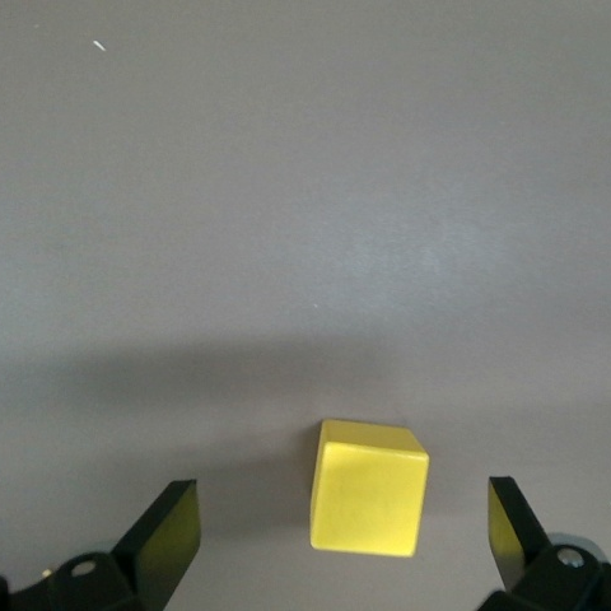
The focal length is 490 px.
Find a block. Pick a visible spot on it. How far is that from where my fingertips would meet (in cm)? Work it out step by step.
Where the fingertips would meet: pixel (343, 486), depth ≈ 16.4 cm
Block: pixel (371, 465), depth ≈ 22.0 cm
Forward = object depth − fingertip depth = 22.0 − 16.4 = 5.6 cm
Right of the fingertips ≈ 0.9 cm
Down from the fingertips ≈ 1.1 cm
Straight-line distance = √(forward² + right² + down²) = √(5.6² + 0.9² + 1.1²) = 5.8 cm
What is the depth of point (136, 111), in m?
0.250
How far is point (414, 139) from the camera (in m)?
0.266
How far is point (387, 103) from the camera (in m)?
0.264
